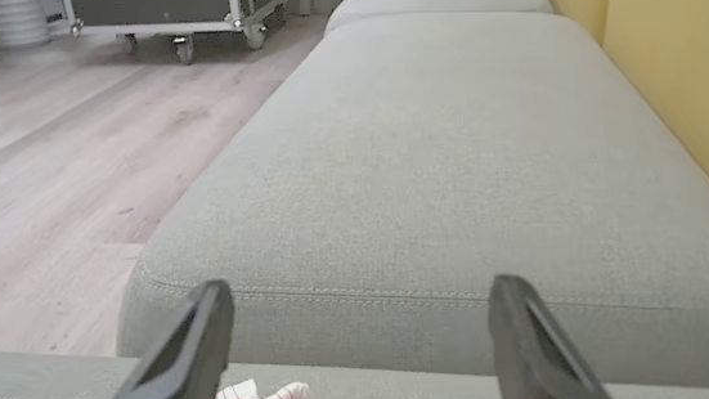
[request] Estimate the distance between the camera and the point at (609,88). Tell me briefly.
[reply] 0.87m.
[request] What's the z-distance of the point at (502,0) from the camera? Tell me briefly.
[reply] It's 1.57m away.
[request] Taking 3.3m as the threshold, is the point at (421,14) beyond it from the camera? Reply YES or NO.
[reply] NO.
